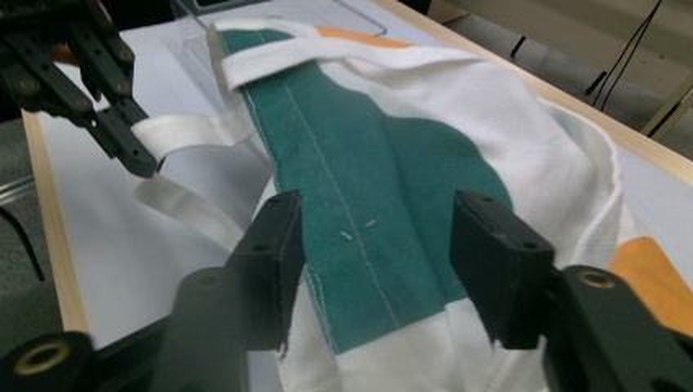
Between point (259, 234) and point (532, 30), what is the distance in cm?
172.9

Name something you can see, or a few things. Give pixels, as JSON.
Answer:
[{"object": "green panel", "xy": [368, 178]}]

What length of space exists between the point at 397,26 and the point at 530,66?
1.570 meters

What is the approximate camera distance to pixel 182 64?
1.476ft

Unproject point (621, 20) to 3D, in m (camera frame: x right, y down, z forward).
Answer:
(0.942, -0.598, 1.204)

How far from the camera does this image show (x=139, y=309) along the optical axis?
0.818ft

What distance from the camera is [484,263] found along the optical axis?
0.081m

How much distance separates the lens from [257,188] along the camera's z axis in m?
0.324

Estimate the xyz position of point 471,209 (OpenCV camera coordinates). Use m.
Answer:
(0.031, 0.004, 0.088)

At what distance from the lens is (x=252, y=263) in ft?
0.226

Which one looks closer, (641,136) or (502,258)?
(502,258)

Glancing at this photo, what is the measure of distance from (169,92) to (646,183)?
1.696 ft

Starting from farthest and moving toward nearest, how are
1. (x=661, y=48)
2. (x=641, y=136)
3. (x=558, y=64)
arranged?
(x=558, y=64)
(x=661, y=48)
(x=641, y=136)

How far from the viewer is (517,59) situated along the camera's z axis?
183.9 centimetres

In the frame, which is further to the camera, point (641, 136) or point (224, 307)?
point (641, 136)

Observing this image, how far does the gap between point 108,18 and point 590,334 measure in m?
0.268

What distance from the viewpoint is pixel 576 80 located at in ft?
5.637

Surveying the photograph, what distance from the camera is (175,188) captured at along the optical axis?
25.7 cm
